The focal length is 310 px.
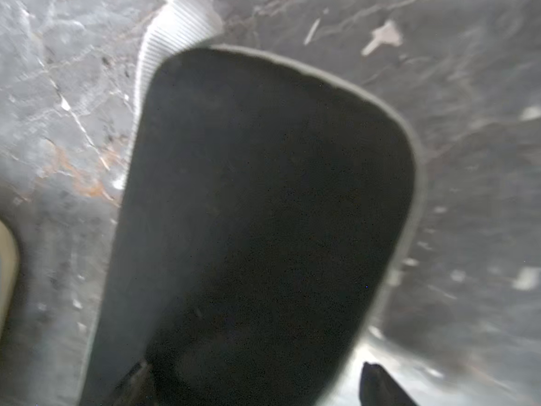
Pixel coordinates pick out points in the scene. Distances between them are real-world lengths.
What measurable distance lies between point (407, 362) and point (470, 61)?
95 millimetres

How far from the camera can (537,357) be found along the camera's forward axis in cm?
10.0

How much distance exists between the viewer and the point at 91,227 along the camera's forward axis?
150 millimetres

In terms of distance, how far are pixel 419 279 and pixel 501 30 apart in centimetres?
7.4

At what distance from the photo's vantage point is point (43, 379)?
18.2 centimetres

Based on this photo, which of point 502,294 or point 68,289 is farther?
point 68,289

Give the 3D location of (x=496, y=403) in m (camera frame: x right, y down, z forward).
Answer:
(0.075, 0.062, 0.106)

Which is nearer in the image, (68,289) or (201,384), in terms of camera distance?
(201,384)

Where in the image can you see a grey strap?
(172, 12)

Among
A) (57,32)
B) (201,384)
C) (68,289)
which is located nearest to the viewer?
(201,384)

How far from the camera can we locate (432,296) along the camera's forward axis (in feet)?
0.350

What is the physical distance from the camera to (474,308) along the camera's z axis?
10.3 cm

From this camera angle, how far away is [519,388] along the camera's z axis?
0.103 meters

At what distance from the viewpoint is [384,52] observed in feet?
0.326

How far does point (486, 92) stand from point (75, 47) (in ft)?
0.528

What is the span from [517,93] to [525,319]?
6.4cm

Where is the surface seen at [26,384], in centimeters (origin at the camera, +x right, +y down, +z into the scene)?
(-15.0, 10.4, 18.8)

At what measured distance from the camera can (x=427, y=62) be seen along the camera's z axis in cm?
9.6
